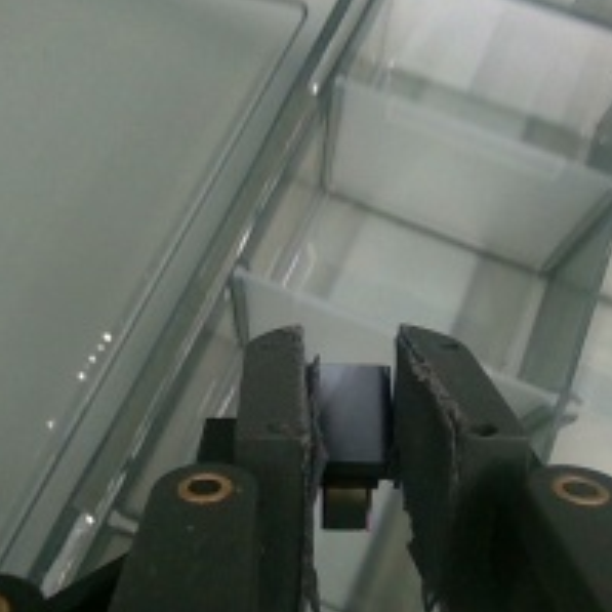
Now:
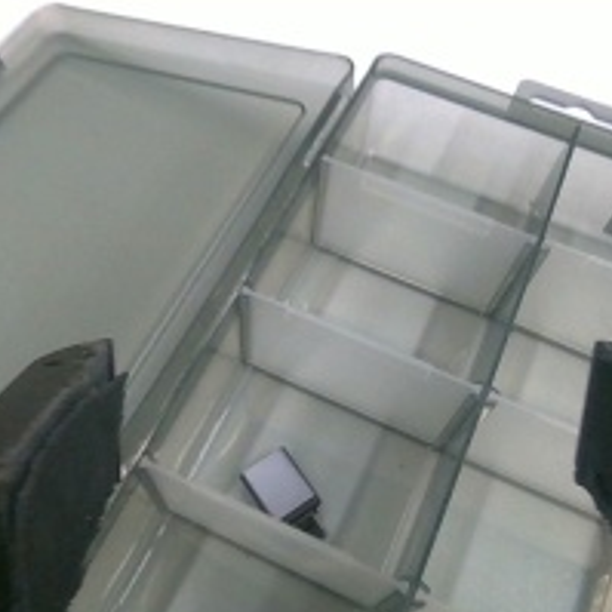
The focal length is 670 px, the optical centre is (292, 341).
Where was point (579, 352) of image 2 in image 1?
out of view
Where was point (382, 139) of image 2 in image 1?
[406, 46]
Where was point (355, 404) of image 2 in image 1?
hidden
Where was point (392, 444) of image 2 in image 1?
hidden
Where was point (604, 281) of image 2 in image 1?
out of view
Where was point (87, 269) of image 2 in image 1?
[43, 230]
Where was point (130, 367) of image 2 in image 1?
[103, 356]
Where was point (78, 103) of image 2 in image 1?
[20, 12]
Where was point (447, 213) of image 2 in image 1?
[501, 151]
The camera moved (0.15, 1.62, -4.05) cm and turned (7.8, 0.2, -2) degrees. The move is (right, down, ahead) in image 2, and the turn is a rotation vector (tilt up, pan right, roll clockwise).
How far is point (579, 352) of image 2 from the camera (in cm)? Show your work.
In image 1: out of view, so can't triangulate
Depth by eye ≈ 20.7 cm
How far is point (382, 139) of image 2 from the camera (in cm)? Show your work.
In image 1: (406, 46)
Lens distortion: small
Without the rotation = (406, 46) rotated by (-7.8, -0.2, 2) degrees = (406, 153)
Shift in x = 406 − 382 = 24 px
Pixels from centre = 406 − 292 = 114 px
Depth = (focal length × move right − pixels from centre × move ahead) ÷ shift = (670 × 0.15 − 114 × (-4.05)) ÷ 24 = (100.5 − (-461.7)) ÷ 24 = 562.2 ÷ 24 = 23.4 cm
